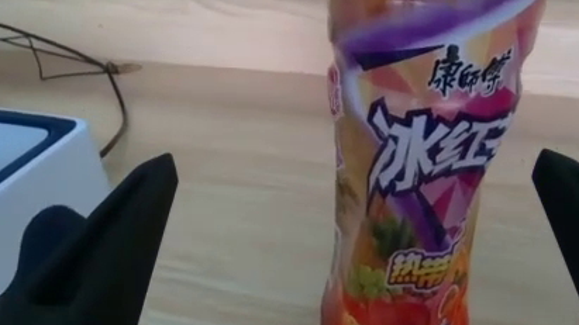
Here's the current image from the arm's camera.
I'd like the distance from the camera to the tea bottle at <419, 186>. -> 13.2 centimetres.
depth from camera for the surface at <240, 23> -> 58.8 centimetres.
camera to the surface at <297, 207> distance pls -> 32.3 centimetres.
